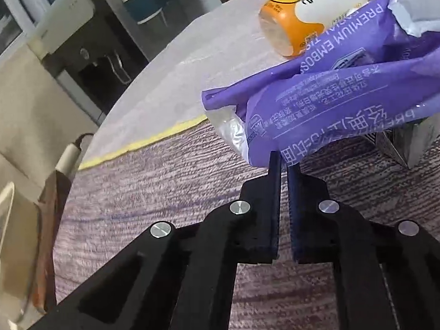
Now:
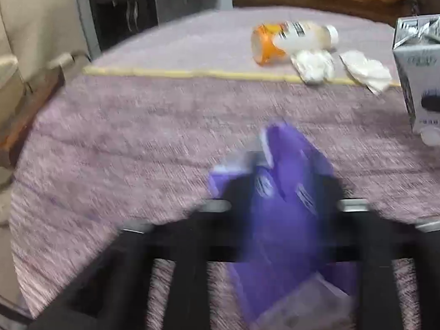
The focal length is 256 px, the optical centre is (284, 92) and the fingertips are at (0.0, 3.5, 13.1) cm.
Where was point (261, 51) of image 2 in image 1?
[286, 37]
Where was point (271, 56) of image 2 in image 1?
[305, 38]
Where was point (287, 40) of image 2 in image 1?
[316, 4]
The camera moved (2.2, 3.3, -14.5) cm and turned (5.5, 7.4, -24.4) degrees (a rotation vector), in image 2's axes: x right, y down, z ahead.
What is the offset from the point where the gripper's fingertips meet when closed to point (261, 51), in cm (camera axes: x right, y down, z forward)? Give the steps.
Same point in image 1: (286, 37)
Lens distortion: small
Corrected for the turn = (286, 37) rotated by (-5.5, -7.4, 24.4) degrees = (271, 60)
Disparity in x = 271 − 261 = 10 px
Pixels from centre = 271 − 284 = -13 px
Depth = (focal length × move right − pixels from centre × move ahead) ÷ disparity = (256 × 2.2 − (-13) × (-14.5)) ÷ 10 = (563.2 − 188.5) ÷ 10 = 374.7 ÷ 10 = 37.5 cm
Right of the camera = (x − centre x) × depth ÷ focal length = (261 − 284) × 37.5 ÷ 256 = -3.4 cm
Down from the camera = (y − centre y) × depth ÷ focal length = (51 − 92) × 37.5 ÷ 256 = -6.0 cm
Offset = (right, down, depth) − fingertips = (-3.4, -6.0, 37.5) − (0.0, 3.5, 13.1) = (-3.4, -9.5, 24.4) cm
Would the fingertips close on that exact spot? no
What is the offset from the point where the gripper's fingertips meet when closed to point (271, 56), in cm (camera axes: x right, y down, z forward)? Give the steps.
Same point in image 1: (305, 38)
Lens distortion: small
Corrected for the turn = (305, 38) rotated by (-5.5, -7.4, 24.4) degrees = (288, 69)
Disparity in x = 288 − 271 = 17 px
Pixels from centre = 288 − 284 = 4 px
Depth = (focal length × move right − pixels from centre × move ahead) ÷ disparity = (256 × 2.2 − 4 × (-14.5)) ÷ 17 = (563.2 − (-58)) ÷ 17 = 621.2 ÷ 17 = 36.5 cm
Right of the camera ≈ -1.7 cm
Down from the camera ≈ -5.2 cm
Offset = (right, down, depth) − fingertips = (-1.7, -5.2, 36.5) − (0.0, 3.5, 13.1) = (-1.7, -8.7, 23.4) cm
Would the fingertips close on that exact spot? no
